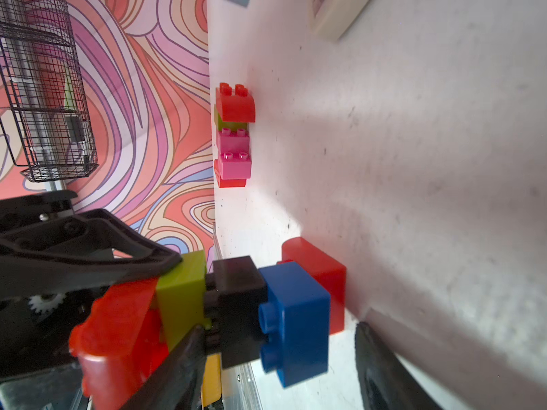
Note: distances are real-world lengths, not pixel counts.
### how far is it pixel (x=118, y=195) to pixel (x=348, y=266)
Tell me briefly.
Around 71.9 centimeters, point to point.

### closest to cam between pixel (x=388, y=208) and pixel (x=252, y=203)? Tell me briefly.
Pixel (x=388, y=208) is the nearer one.

### Pixel (x=348, y=266) nearer to the lens than pixel (x=118, y=195)? Return a boolean.
true

### From where this photo was taken, how far away is pixel (x=30, y=142)? Tell me briefly.
I'd estimate 51.8 centimeters.

### Pixel (x=194, y=390) is how far from the camera? Tell me briefly.
I'd estimate 8.4 centimeters.

